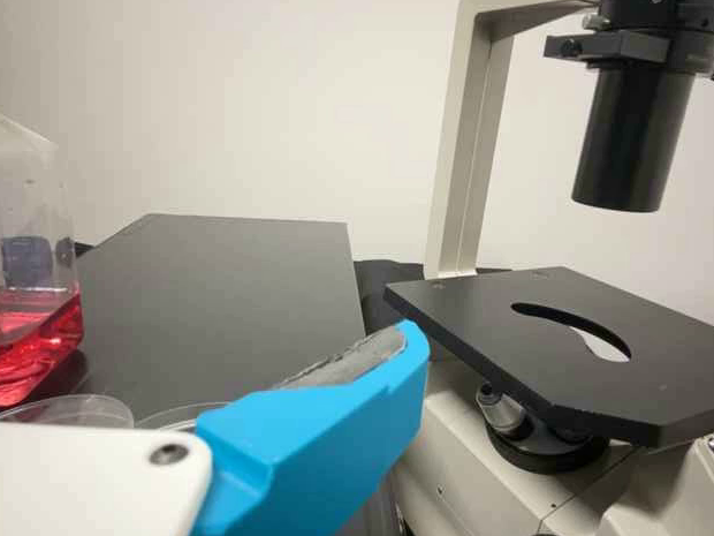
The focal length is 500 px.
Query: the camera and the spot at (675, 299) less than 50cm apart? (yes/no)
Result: No
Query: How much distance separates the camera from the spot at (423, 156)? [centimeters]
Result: Around 104.0cm.
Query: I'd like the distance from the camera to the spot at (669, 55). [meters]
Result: Maybe 0.240m.
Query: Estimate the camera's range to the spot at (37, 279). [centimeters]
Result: I'd say 25.2cm.
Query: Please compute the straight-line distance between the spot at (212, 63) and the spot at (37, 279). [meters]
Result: 0.820m
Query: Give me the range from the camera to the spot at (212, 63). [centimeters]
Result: 96.2cm.
